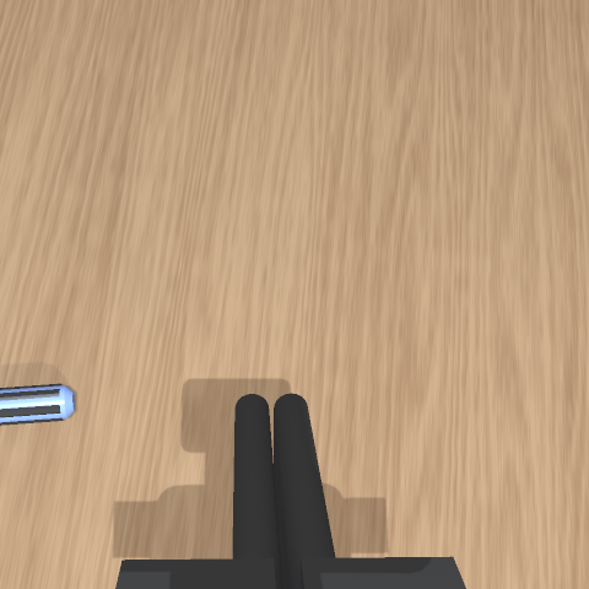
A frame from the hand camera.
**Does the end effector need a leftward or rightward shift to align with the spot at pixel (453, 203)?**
From what I can see, right.

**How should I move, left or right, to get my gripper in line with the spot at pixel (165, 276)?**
It's left for the spot at pixel (165, 276).

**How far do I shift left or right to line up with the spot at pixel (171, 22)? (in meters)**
Approximately 0.042 meters left.

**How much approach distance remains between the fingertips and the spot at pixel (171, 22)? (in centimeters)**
It's 33.0 centimeters.

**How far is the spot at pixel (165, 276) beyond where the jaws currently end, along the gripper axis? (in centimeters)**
24.2 centimeters in the pointing direction.

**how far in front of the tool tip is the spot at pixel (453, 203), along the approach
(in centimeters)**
27.3 centimeters forward.

